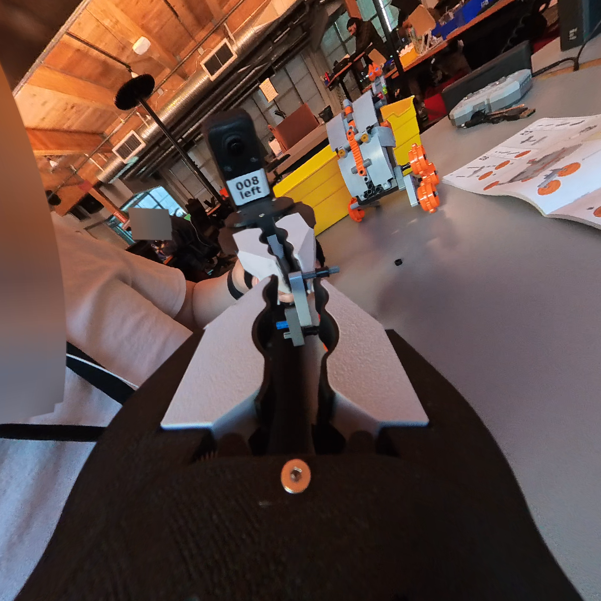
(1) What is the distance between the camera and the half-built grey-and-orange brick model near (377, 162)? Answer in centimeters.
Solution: approximately 30.8 cm
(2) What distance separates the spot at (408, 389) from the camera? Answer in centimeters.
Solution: approximately 7.2 cm
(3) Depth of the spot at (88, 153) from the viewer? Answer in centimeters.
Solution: approximately 499.7 cm
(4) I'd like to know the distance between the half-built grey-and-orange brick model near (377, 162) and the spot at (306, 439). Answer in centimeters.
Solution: approximately 31.1 cm
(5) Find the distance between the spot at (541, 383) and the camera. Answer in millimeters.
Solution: approximately 133 mm
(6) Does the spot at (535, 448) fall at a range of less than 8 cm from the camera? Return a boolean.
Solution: false
